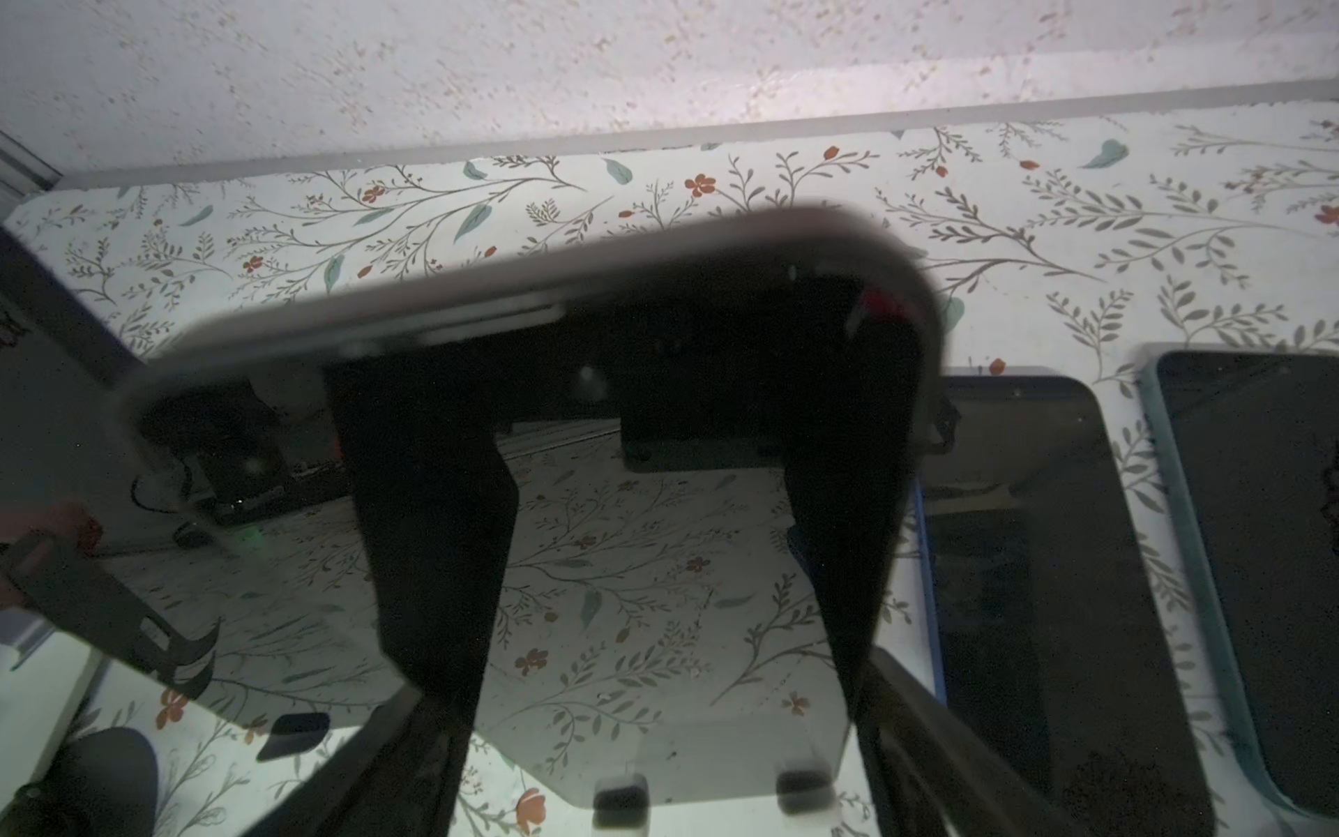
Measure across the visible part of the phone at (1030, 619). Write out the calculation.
Physical size: about 7.4 cm
Edge pixels: (938, 645), (1149, 586)
Size in pixels = sqrt((1149 - 938)^2 + (645 - 586)^2) = 219 px
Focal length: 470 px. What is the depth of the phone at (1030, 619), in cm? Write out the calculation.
Distance from the camera = focal length * physical size / size in pixels = 470 * 7.4 / 219 = 15.9 cm
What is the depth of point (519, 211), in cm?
30.4
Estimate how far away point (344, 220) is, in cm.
33.0
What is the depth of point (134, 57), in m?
0.351
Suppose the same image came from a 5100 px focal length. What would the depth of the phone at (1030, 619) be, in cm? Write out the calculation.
Distance from the camera = focal length * physical size / size in pixels = 5100 * 7.4 / 219 = 172.3 cm
